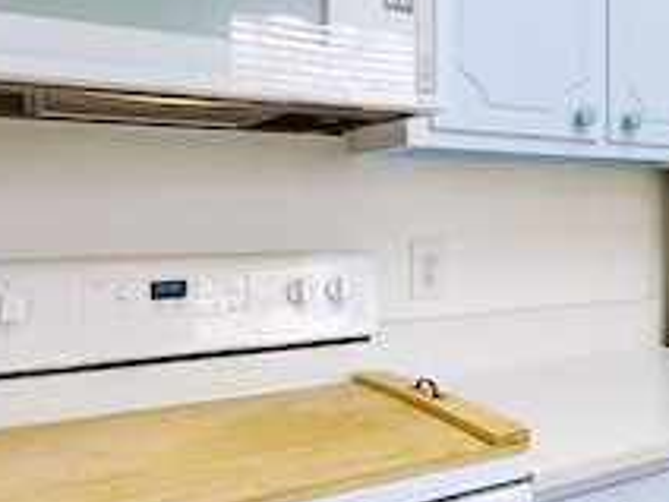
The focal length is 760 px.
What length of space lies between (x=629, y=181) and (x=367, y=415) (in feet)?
3.45

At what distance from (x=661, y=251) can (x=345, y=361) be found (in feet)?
3.21

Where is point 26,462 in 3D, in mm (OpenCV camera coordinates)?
(-368, 272, 1178)

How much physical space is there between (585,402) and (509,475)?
422 mm

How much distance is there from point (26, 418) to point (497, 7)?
1025mm

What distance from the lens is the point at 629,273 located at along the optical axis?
6.28ft

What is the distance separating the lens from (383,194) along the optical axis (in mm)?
1676

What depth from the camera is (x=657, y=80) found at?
1535 millimetres

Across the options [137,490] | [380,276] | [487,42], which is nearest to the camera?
[137,490]

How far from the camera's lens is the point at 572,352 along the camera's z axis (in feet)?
6.03

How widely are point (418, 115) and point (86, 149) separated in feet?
1.93

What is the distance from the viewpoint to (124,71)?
109cm

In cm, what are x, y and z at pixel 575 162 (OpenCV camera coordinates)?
(58, -21, 172)

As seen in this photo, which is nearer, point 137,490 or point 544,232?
point 137,490

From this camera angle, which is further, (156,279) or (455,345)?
(455,345)

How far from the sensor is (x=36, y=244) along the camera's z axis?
1.48 metres

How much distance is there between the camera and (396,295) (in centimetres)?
169

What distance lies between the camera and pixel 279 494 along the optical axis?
97 centimetres

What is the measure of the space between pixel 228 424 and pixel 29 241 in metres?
0.48

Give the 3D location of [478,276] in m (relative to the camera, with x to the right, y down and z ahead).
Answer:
(0.35, 0.06, 1.76)

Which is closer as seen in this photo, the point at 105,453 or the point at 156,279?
the point at 105,453

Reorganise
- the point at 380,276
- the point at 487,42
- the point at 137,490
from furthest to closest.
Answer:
the point at 380,276
the point at 487,42
the point at 137,490

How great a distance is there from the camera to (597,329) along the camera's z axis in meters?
1.87
